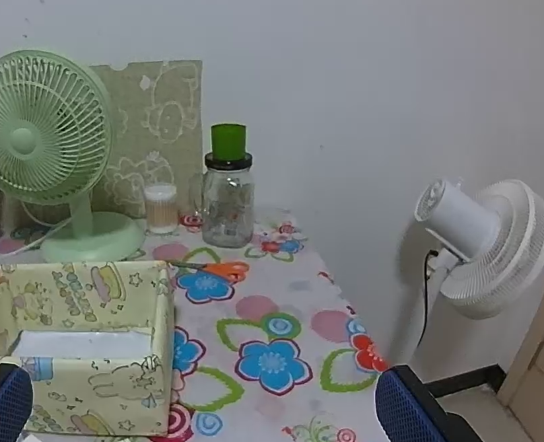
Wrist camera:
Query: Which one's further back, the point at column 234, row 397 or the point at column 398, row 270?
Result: the point at column 398, row 270
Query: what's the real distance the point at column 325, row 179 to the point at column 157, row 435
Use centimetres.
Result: 60.0 cm
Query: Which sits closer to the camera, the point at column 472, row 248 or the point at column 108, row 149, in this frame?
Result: the point at column 108, row 149
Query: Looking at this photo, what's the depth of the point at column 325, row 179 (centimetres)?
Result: 81.3 cm
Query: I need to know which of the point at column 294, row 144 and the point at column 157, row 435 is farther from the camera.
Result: the point at column 294, row 144
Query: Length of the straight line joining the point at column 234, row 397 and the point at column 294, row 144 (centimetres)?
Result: 50.6 cm
